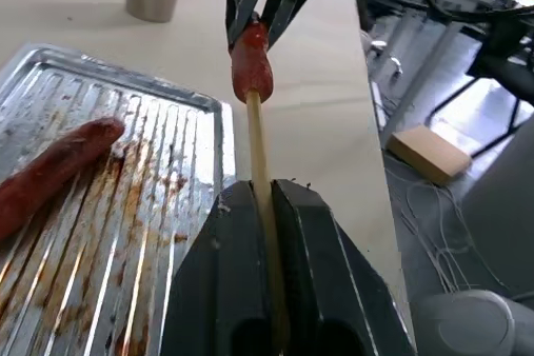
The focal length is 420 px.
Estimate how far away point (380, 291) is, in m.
0.064
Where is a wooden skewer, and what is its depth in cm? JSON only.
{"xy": [255, 117], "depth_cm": 12.2}
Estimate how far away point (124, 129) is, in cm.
23.2
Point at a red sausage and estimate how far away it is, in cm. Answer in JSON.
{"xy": [4, 209], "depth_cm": 16.8}
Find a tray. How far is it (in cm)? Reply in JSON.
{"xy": [37, 325], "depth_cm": 14.3}
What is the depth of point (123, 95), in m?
0.269
